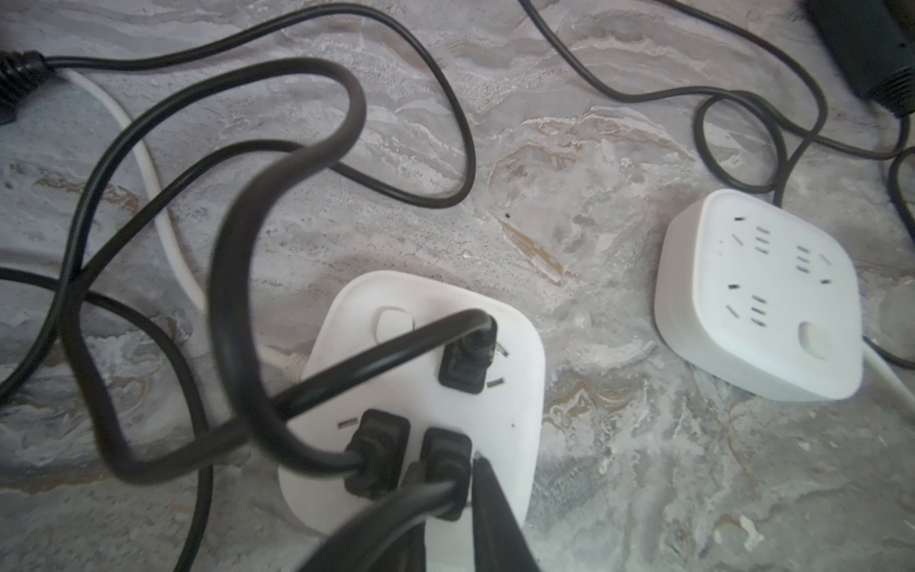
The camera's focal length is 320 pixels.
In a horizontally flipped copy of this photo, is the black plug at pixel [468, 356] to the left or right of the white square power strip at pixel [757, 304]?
right
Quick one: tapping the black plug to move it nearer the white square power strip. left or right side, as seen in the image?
left
